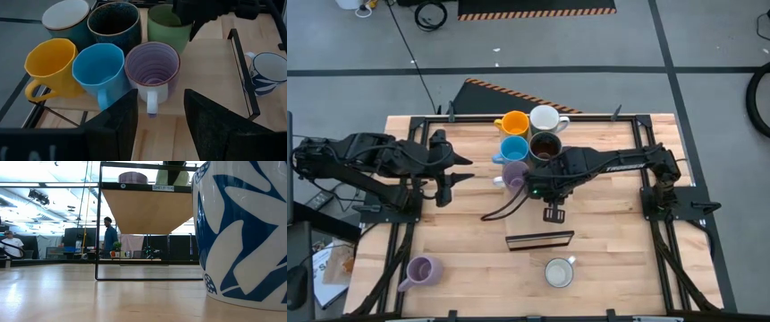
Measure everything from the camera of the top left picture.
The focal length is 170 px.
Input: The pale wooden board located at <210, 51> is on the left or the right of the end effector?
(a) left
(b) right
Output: b
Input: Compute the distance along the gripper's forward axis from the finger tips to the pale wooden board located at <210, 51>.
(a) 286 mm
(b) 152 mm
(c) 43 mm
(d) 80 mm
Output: a
